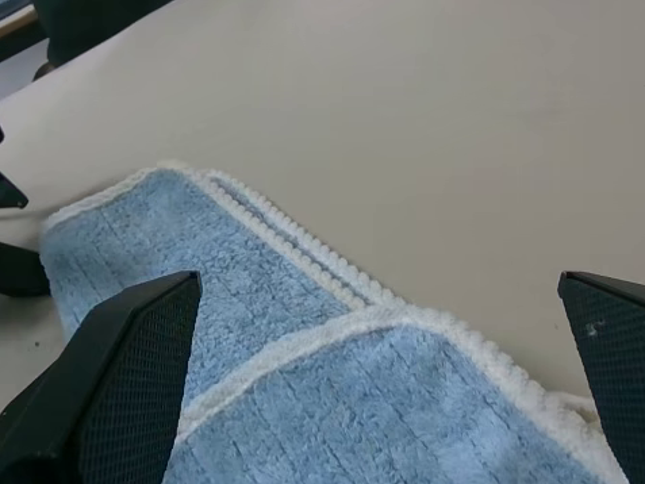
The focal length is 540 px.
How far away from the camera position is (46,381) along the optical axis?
6.4 cm

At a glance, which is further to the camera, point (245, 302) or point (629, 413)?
point (245, 302)

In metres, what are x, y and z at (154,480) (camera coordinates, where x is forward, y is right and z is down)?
(0.079, -0.025, 0.035)

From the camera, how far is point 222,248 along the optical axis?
0.852 feet

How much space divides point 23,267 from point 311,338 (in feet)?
0.622

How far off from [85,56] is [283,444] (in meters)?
0.653

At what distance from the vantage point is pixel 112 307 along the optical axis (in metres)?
0.079

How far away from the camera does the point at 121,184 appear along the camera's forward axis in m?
0.329

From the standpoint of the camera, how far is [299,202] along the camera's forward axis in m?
0.271

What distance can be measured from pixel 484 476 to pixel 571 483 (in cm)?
2.1

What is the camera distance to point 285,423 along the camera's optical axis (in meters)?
0.168

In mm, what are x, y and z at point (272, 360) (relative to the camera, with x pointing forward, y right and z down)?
(187, -17, 41)

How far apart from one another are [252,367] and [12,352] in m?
0.146

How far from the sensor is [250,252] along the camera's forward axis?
25.0 centimetres

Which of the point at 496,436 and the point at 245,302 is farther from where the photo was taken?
the point at 245,302

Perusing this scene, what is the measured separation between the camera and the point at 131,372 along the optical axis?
70mm

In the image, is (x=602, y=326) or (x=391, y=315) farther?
(x=391, y=315)

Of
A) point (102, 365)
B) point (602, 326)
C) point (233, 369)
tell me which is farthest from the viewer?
point (233, 369)

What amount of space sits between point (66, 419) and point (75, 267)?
252mm

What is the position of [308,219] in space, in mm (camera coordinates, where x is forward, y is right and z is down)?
(258, -7, -11)

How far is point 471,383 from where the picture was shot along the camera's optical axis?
15.5 centimetres

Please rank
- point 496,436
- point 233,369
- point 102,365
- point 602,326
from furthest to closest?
point 233,369 > point 496,436 > point 602,326 > point 102,365

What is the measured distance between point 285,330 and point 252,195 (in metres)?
0.105
